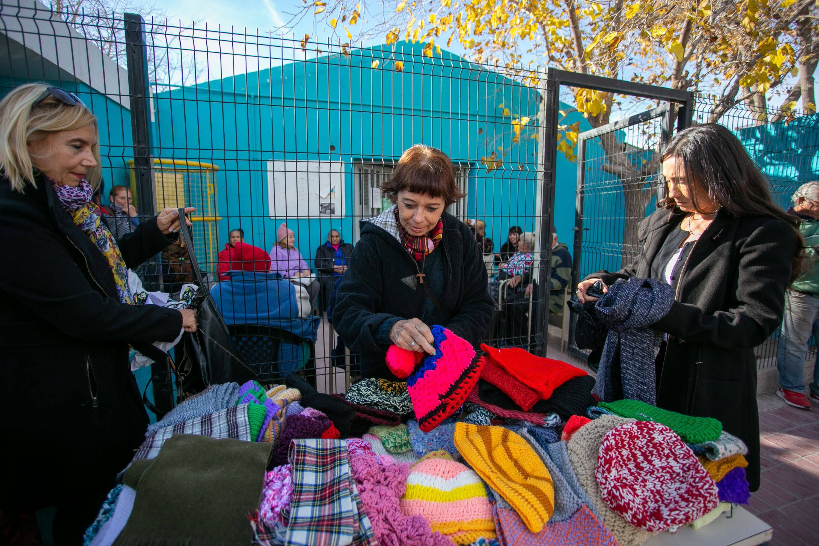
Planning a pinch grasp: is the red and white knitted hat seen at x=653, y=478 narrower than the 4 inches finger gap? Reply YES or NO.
NO
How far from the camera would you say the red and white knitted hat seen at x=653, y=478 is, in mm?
984
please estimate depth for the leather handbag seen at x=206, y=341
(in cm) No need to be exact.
141
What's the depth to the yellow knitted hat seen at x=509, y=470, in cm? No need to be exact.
106
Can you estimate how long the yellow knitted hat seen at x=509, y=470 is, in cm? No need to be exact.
27
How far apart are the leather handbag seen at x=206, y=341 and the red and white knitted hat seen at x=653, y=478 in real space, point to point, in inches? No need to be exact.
45
